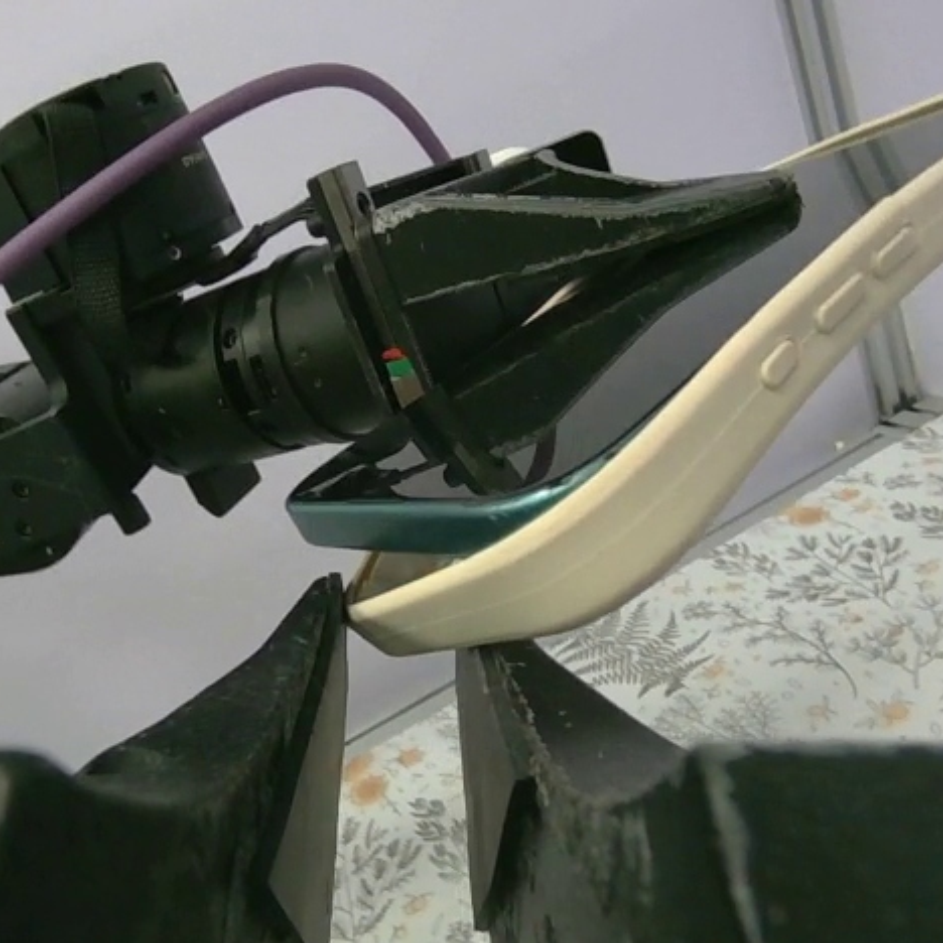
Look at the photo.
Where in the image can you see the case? column 754, row 385
